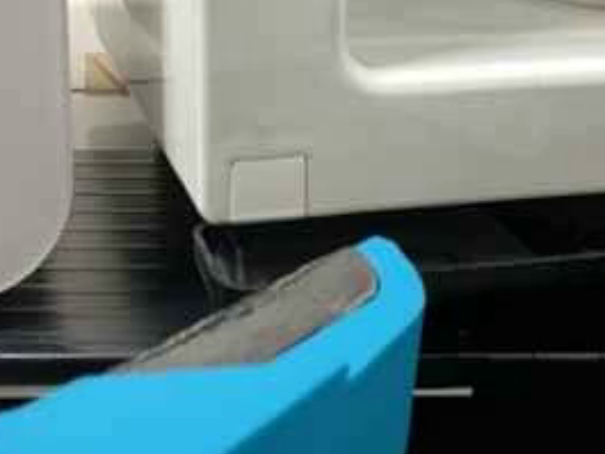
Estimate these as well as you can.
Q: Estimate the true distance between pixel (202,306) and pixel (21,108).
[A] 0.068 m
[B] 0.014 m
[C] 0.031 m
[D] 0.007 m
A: [A]
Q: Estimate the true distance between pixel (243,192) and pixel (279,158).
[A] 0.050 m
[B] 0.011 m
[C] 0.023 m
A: [B]
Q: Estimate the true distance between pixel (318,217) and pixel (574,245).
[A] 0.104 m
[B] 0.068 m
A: [B]
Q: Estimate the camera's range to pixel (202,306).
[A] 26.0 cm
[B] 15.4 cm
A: [A]
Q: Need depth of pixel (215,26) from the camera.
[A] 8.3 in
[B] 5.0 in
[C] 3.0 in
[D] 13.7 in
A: [A]
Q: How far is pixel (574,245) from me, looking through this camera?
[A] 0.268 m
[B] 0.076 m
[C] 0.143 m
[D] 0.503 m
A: [A]
